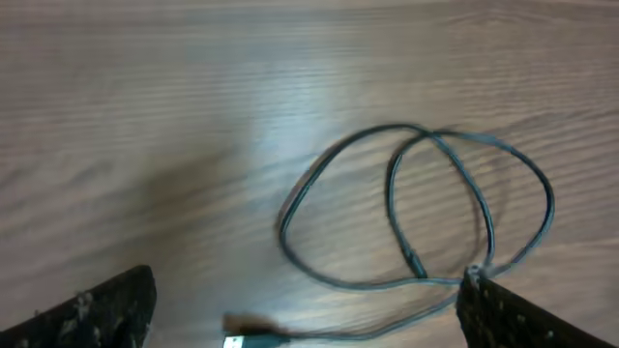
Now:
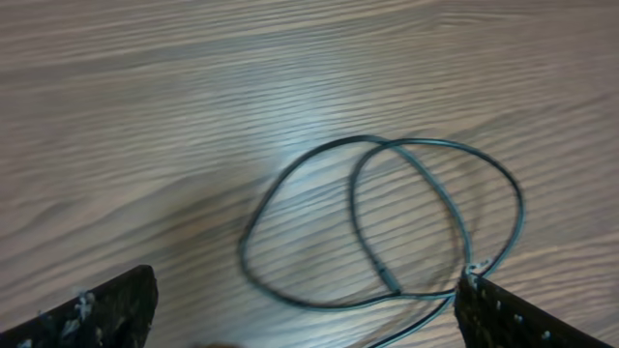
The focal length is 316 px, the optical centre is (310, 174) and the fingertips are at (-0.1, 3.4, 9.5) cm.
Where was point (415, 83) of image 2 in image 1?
[459, 76]
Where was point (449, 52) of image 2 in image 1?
[494, 49]
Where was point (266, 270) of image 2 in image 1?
[300, 247]
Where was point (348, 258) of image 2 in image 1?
[379, 241]
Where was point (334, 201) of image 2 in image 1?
[371, 185]
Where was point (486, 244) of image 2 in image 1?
[503, 239]
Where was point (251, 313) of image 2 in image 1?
[282, 287]
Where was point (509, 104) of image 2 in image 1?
[542, 107]
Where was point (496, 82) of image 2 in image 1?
[534, 83]
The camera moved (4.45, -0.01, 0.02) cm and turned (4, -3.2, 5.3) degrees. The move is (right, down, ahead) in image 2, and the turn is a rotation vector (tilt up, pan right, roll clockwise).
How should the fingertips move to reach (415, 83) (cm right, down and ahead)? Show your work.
Same point in image 1: (459, 76)
Lens distortion: small
Corrected for the turn = (459, 76) rotated by (-4, 3.2, -5.3) degrees = (469, 83)
Shift in x = 469 - 415 = 54 px
Pixels from centre = 469 - 310 = 159 px
Depth = (focal length * move right - pixels from centre * move ahead) / shift = (316 * 4.45 - 159 * 0.02) / 54 = (1406.2 - 3.18) / 54 = 1403.02 / 54 = 26.0 cm
Right of the camera = (x - centre x) * depth / focal length = (415 - 310) * 26.0 / 316 = 8.6 cm
Down from the camera = (y - centre y) * depth / focal length = (83 - 174) * 26.0 / 316 = -7.5 cm
Offset = (right, down, depth) - fingertips = (8.6, -7.5, 26.0) - (-0.1, 3.4, 9.5) = (8.7, -10.9, 16.5) cm
If I closed now, would that point be between the fingertips? no
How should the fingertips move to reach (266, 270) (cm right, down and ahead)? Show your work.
Same point in image 1: (300, 247)
Lens distortion: small
Corrected for the turn = (300, 247) rotated by (-4, 3.2, -5.3) degrees = (326, 270)
Shift in x = 326 - 266 = 60 px
Pixels from centre = 326 - 310 = 16 px
Depth = (focal length * move right - pixels from centre * move ahead) / shift = (316 * 4.45 - 16 * 0.02) / 60 = (1406.2 - 0.32) / 60 = 1405.88 / 60 = 23.4 cm
Right of the camera = (x - centre x) * depth / focal length = (266 - 310) * 23.4 / 316 = -3.3 cm
Down from the camera = (y - centre y) * depth / focal length = (270 - 174) * 23.4 / 316 = 7.1 cm
Offset = (right, down, depth) - fingertips = (-3.3, 7.1, 23.4) - (-0.1, 3.4, 9.5) = (-3.2, 3.7, 13.9) cm
If I closed now, would that point be between the fingertips? no
